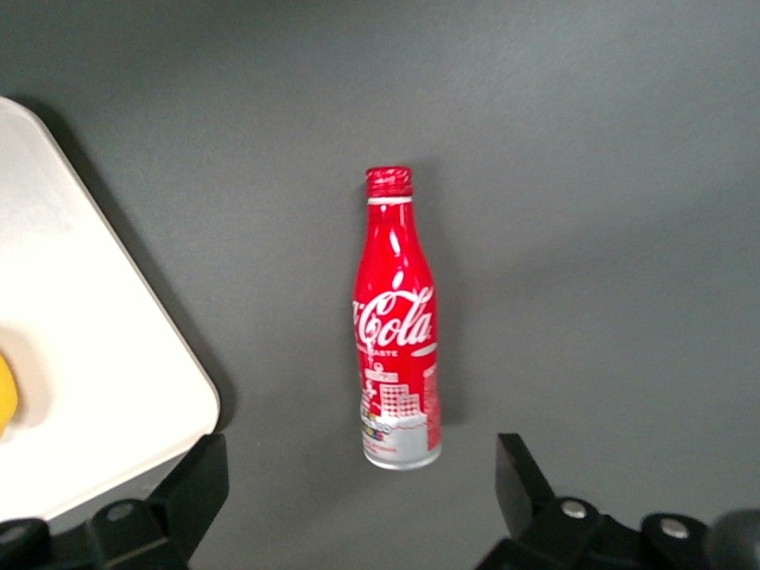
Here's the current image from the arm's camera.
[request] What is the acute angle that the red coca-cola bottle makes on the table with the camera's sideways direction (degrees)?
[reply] 87 degrees
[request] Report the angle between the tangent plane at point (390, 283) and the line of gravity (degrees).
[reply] 74 degrees
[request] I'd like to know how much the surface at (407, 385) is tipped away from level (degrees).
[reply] 11 degrees
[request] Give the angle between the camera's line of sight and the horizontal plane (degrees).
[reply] 79 degrees
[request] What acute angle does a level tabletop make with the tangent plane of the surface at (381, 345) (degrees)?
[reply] 18 degrees
